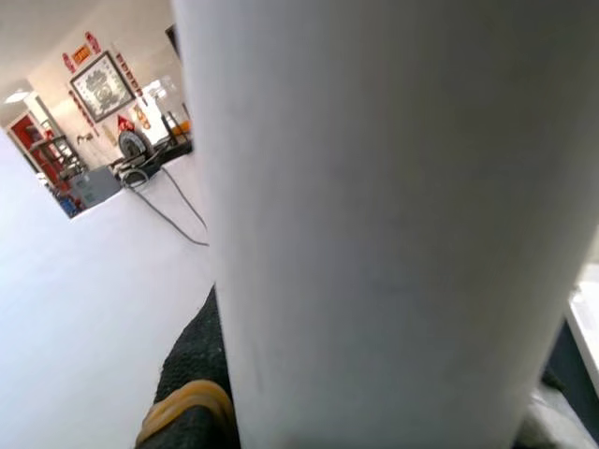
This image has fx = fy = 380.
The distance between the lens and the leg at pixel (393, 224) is 48 millimeters.
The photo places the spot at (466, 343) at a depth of 54 millimeters.
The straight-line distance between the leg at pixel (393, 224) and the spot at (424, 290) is 11 millimeters.
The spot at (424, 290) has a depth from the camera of 51 millimeters.
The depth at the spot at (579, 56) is 42 millimeters.
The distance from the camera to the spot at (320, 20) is 42 millimeters.
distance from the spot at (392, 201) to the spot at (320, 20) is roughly 23 millimeters
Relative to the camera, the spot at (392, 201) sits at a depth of 47 millimeters.
